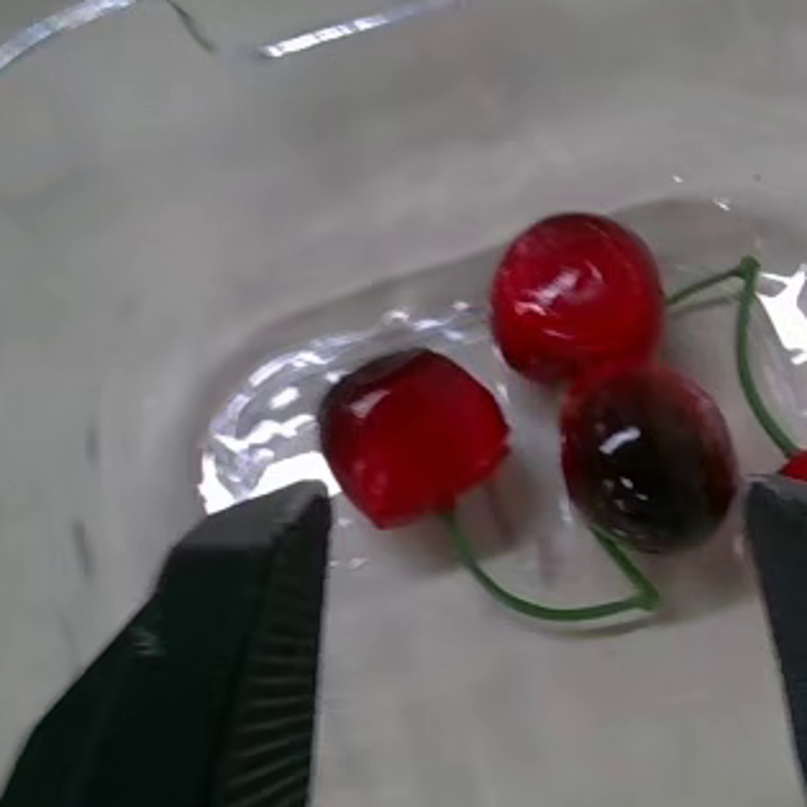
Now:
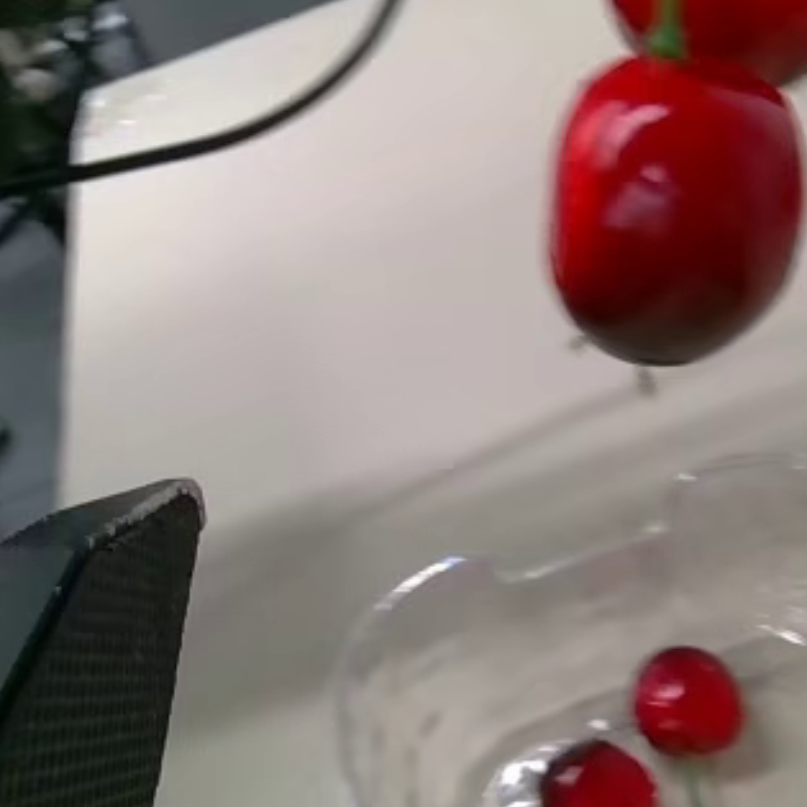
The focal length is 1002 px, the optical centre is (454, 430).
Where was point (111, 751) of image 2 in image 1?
on the gripper
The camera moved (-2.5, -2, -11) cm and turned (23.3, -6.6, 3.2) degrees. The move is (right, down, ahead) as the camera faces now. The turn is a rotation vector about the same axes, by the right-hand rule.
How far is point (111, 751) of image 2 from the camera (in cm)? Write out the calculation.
In image 1: it moves with the camera, so can't triangulate
Depth by eye: about 7.5 cm
